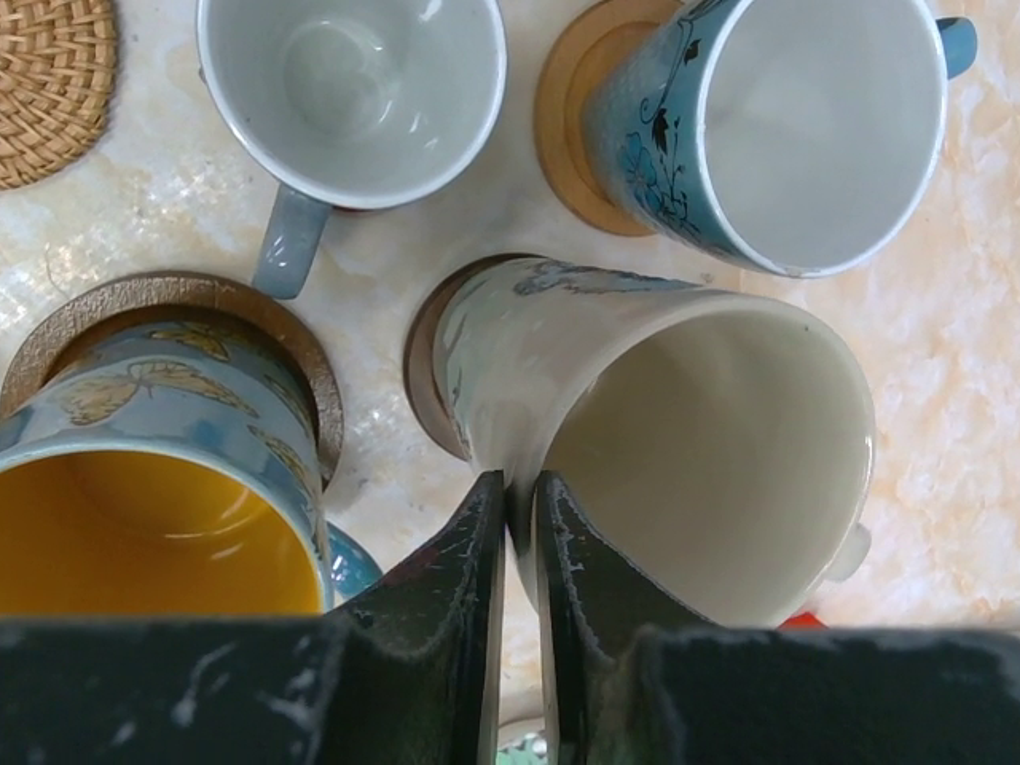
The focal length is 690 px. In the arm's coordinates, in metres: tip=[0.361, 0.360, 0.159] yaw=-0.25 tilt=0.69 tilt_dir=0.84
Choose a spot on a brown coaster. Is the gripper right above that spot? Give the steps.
Brown coaster: pixel (161, 295)
Where the gripper would land: (475, 430)
Error right in the image ~ -0.082 m
Error up in the image ~ 0.027 m
Image right, in the arm's axes = (cos(yaw), sin(yaw)) = (cos(-0.25), sin(-0.25)) = (0.969, -0.247)
Image up, in the arm's axes = (-sin(yaw), cos(yaw)) = (0.247, 0.969)
Move = error right * image right + error up * image up = -0.082 * (0.969, -0.247) + 0.027 * (0.247, 0.969) = (-0.073, 0.046) m
New position = tip + move = (0.361, 0.360) + (-0.073, 0.046) = (0.288, 0.406) m
Distance to move = sqrt((-0.073)**2 + 0.046**2) = 0.086 m
Lined up (within 0.02 m)? 0.086 >= 0.02, so no
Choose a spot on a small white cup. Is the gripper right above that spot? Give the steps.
Small white cup: pixel (354, 83)
Where the gripper would land: (475, 430)
Error right in the image ~ -0.015 m
Error up in the image ~ 0.096 m
Image right, in the arm's axes = (cos(yaw), sin(yaw)) = (cos(-0.25), sin(-0.25)) = (0.969, -0.247)
Image up, in the arm's axes = (-sin(yaw), cos(yaw)) = (0.247, 0.969)
Move = error right * image right + error up * image up = -0.015 * (0.969, -0.247) + 0.096 * (0.247, 0.969) = (0.009, 0.097) m
New position = tip + move = (0.361, 0.360) + (0.009, 0.097) = (0.370, 0.457) m
Distance to move = sqrt(0.009**2 + 0.097**2) = 0.097 m
Lined up (within 0.02 m)? 0.097 >= 0.02, so no
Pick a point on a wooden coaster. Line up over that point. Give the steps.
Wooden coaster: pixel (603, 35)
Where the gripper would land: (475, 430)
Error right in the image ~ 0.076 m
Error up in the image ~ 0.118 m
Image right, in the arm's axes = (cos(yaw), sin(yaw)) = (cos(-0.25), sin(-0.25)) = (0.969, -0.247)
Image up, in the arm's axes = (-sin(yaw), cos(yaw)) = (0.247, 0.969)
Move = error right * image right + error up * image up = 0.076 * (0.969, -0.247) + 0.118 * (0.247, 0.969) = (0.103, 0.096) m
New position = tip + move = (0.361, 0.360) + (0.103, 0.096) = (0.464, 0.456) m
Distance to move = sqrt(0.103**2 + 0.096**2) = 0.141 m
Lined up to begin with (within 0.02 m)? 0.141 >= 0.02, so no
